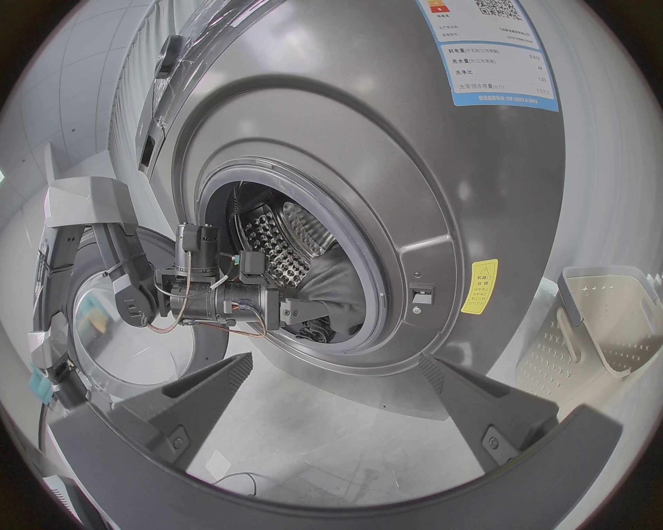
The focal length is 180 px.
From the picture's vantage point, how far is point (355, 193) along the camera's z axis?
127 mm

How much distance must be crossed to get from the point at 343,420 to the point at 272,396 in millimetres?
274

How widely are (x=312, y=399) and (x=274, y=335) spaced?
304 mm

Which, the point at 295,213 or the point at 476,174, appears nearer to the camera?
the point at 476,174

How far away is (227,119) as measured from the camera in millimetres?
124

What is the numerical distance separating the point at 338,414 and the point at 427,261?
1.808 feet

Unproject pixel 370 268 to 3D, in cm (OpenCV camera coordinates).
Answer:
(3.5, 0.3, 15.7)

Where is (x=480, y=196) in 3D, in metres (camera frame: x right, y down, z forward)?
(0.089, -0.041, 0.083)

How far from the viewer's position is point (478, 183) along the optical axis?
80mm

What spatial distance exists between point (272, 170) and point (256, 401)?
0.735 meters

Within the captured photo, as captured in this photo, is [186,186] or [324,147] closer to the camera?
[324,147]

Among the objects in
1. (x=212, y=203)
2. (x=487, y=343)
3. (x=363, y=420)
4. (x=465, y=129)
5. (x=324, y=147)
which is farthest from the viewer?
(x=363, y=420)

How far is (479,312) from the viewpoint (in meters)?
0.124

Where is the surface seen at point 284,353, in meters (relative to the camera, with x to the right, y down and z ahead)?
(-0.125, 0.235, 0.438)

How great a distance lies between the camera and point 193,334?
316 mm

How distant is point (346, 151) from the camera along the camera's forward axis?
110mm

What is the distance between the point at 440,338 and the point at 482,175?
0.160 m

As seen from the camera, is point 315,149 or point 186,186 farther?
point 186,186

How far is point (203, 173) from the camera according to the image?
0.186 m

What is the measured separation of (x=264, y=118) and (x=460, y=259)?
187mm

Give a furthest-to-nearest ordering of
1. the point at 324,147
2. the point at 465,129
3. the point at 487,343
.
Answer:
the point at 487,343, the point at 324,147, the point at 465,129

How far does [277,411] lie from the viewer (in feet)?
1.588

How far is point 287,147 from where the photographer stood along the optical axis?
0.126 meters
